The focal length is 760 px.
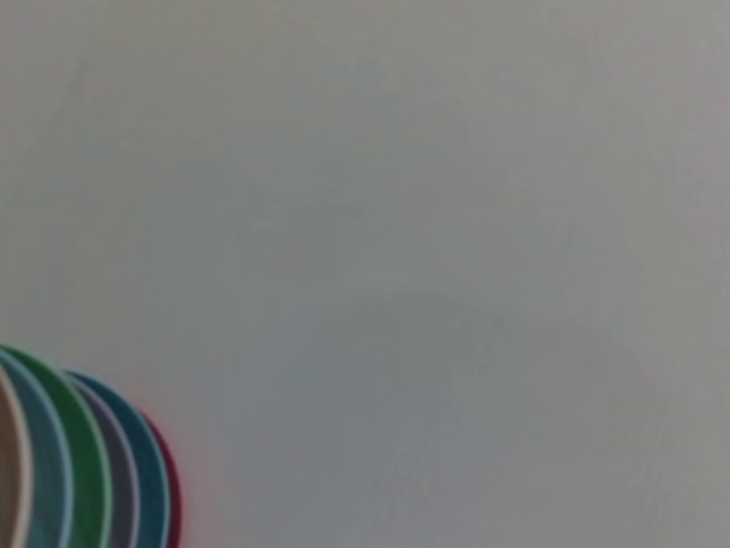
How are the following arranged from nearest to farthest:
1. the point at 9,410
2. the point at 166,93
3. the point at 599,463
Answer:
the point at 9,410
the point at 599,463
the point at 166,93

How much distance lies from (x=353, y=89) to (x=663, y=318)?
0.896ft

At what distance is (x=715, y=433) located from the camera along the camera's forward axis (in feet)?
1.466

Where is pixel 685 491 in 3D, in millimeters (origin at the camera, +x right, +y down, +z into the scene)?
(183, 125, 439)

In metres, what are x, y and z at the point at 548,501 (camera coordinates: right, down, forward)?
(0.108, 0.134, 0.451)

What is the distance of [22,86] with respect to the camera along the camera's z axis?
0.617m

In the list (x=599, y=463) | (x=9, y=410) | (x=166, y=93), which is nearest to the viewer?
(x=9, y=410)

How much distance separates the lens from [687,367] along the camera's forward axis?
0.465 meters

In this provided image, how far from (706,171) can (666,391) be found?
0.501ft

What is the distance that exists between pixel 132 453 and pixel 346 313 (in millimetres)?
161

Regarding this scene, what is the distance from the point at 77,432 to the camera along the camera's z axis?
1.232ft

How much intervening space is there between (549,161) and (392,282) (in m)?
0.138

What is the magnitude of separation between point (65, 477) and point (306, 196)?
10.42 inches

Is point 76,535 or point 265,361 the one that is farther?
point 265,361

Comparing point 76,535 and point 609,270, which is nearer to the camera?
point 76,535

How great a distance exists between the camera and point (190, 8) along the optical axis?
623 mm

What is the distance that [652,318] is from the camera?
0.480 metres

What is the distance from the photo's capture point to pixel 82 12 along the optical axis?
0.634 meters

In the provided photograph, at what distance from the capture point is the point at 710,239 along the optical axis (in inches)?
19.32

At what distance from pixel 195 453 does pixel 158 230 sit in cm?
16.5

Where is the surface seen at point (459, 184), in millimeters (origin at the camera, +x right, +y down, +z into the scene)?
(66, -63, 536)

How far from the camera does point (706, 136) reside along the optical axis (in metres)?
0.518

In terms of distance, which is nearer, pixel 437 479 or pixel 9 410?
pixel 9 410
